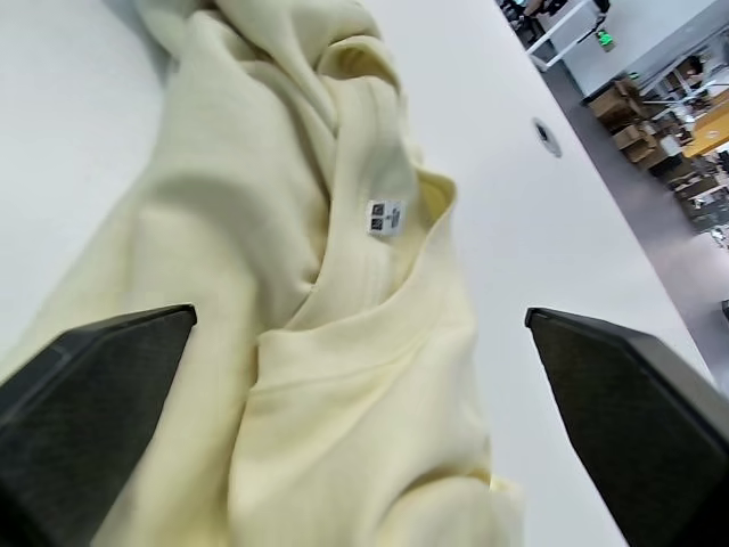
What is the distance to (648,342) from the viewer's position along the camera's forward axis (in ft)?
0.211

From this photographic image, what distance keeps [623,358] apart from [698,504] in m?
0.024

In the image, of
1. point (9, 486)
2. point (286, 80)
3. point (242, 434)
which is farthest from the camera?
point (286, 80)

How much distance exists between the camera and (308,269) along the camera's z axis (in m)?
0.123

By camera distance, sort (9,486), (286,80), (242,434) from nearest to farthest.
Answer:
(9,486) → (242,434) → (286,80)

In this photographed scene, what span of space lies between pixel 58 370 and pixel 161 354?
0.089 feet

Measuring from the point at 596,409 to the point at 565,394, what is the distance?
11mm

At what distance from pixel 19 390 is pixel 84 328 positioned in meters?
0.016

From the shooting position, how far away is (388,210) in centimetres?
15.7

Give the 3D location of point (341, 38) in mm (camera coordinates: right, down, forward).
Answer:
(-12, -130, 178)

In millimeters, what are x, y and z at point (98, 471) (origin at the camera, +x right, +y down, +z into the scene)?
(-49, 33, 64)

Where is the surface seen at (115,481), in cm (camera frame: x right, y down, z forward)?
(-4.9, 3.8, 6.8)

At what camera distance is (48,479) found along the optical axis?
0.053 m

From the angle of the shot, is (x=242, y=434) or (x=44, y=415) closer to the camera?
(x=44, y=415)

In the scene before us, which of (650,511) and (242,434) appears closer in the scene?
(650,511)

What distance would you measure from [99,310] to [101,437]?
0.049 m

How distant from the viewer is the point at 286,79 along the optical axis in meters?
0.148

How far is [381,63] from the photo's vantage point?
181 mm

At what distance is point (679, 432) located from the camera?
0.173 feet

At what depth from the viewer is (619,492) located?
0.210 feet

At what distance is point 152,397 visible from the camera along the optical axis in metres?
0.080

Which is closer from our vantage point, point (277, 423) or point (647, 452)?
point (647, 452)

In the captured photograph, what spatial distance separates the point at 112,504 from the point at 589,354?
0.101m
